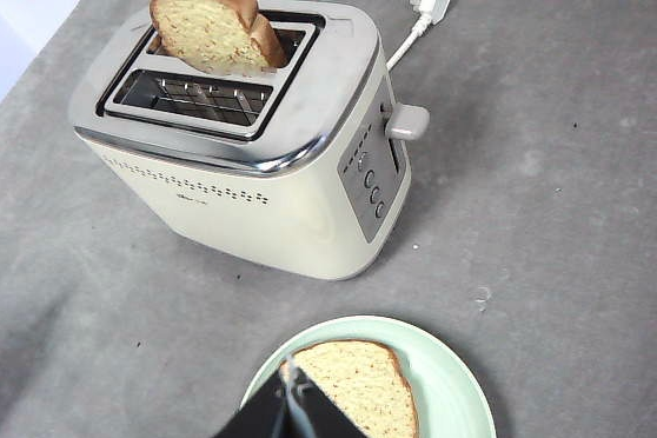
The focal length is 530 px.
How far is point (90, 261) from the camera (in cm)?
61.0
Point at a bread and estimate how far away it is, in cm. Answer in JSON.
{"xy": [221, 35], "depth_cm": 40.1}
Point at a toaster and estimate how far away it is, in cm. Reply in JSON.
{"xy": [278, 167], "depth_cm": 34.1}
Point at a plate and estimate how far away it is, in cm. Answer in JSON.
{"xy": [457, 426], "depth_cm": 39.6}
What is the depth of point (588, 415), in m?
0.377
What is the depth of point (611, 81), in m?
0.489
